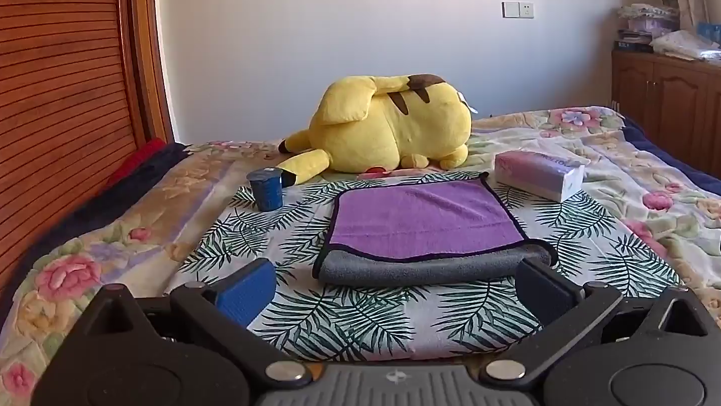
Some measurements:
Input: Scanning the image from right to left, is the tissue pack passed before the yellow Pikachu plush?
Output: yes
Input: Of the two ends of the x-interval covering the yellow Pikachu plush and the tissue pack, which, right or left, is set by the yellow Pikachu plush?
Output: left
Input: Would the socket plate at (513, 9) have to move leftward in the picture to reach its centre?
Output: yes
